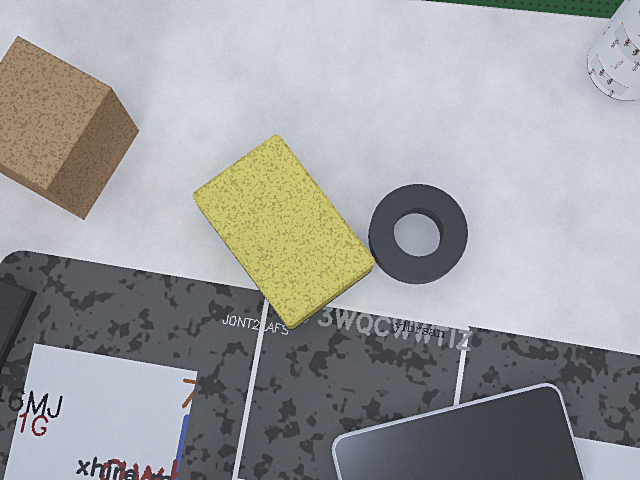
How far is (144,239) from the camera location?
0.62 metres

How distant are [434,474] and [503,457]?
0.147 feet

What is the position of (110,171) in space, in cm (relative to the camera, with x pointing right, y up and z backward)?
(-13.9, 4.5, -61.8)

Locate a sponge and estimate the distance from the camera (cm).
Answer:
(284, 231), 58.3 cm

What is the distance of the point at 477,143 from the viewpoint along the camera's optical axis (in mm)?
630

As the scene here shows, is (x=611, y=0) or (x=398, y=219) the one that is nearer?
(x=398, y=219)

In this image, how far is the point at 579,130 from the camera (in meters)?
0.63

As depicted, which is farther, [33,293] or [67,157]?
[33,293]

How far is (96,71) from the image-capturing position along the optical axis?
639 millimetres

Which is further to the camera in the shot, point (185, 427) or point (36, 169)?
point (185, 427)

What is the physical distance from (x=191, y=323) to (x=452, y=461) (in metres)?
0.19

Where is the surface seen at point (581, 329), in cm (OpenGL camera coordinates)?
(17.0, -5.8, -60.8)

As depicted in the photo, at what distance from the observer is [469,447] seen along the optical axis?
58.6cm

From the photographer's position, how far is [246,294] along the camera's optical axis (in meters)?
0.61

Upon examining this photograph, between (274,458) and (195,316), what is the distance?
104 millimetres

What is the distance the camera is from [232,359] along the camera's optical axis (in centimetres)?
60.4

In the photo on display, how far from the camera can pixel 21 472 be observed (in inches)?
23.27

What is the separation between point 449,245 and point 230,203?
142 millimetres
